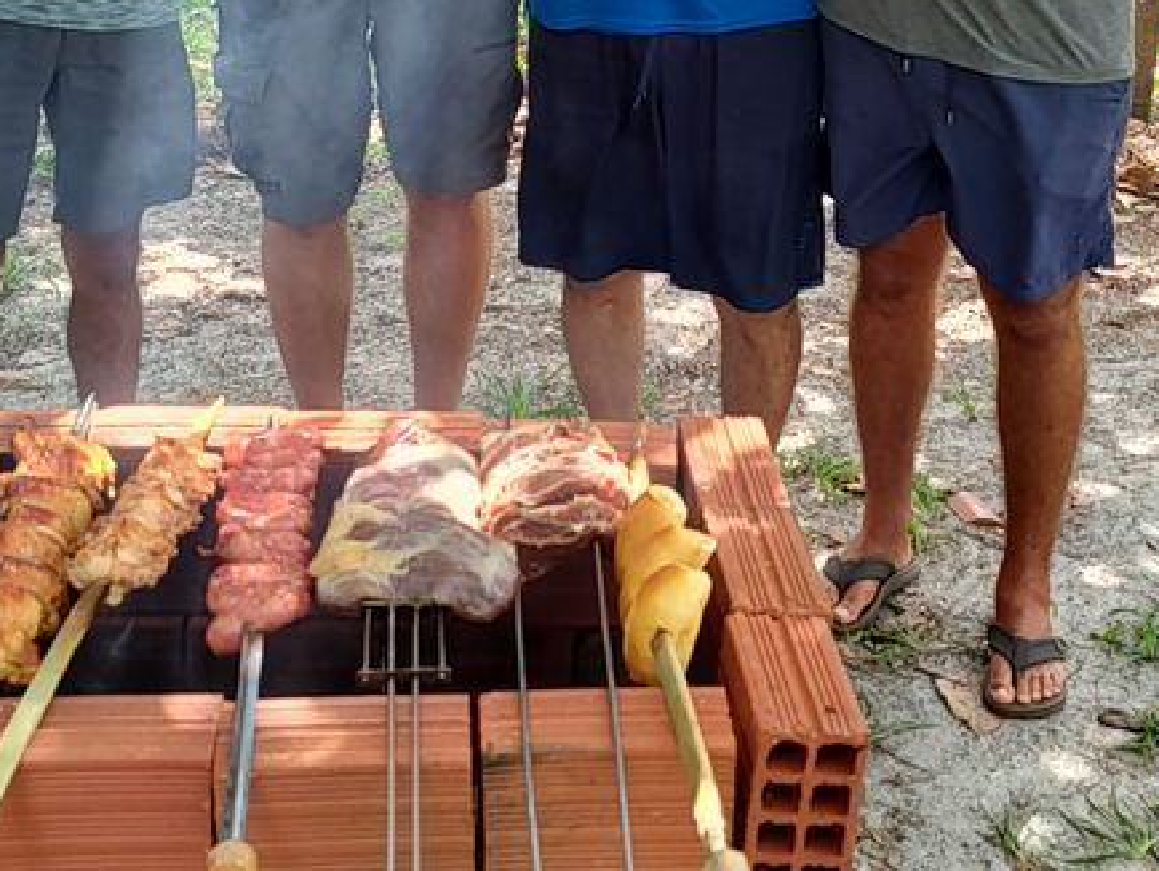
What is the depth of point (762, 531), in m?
2.760
